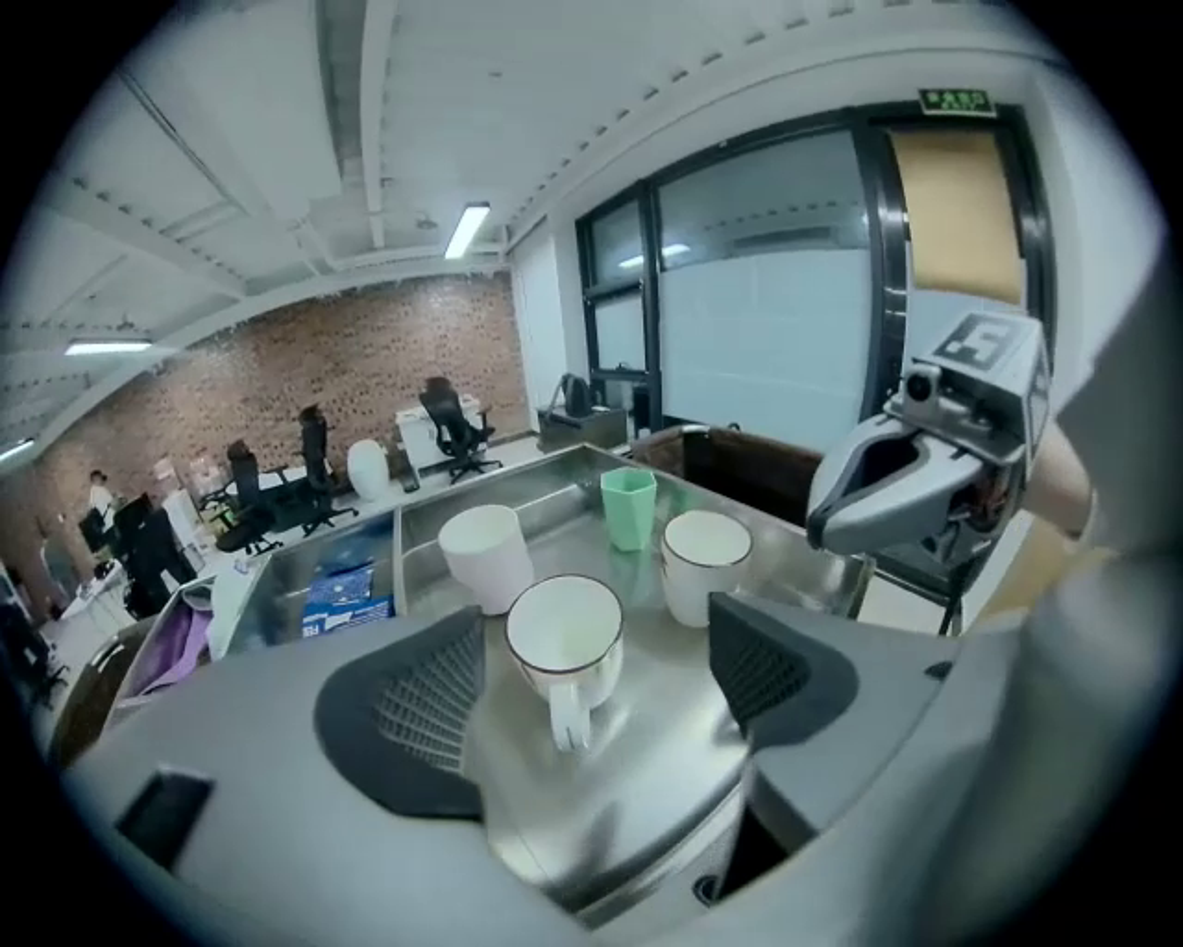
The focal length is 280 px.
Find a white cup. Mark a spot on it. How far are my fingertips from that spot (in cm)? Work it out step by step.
Where the fingertips would meet: pixel (613, 599), depth ≈ 11.0 cm
White cup: pixel (483, 544), depth ≈ 24.6 cm
Ahead = object depth − fingertip depth = 24.6 − 11.0 = 13.6 cm
Right of the fingertips ≈ -11.1 cm
Down from the fingertips ≈ 1.5 cm
Distance = √(ahead² + right² + down²) = √(13.6² + (-11.1)² + 1.5²) = 17.6 cm
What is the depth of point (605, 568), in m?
0.343
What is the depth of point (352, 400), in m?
2.716
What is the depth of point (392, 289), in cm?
260.3
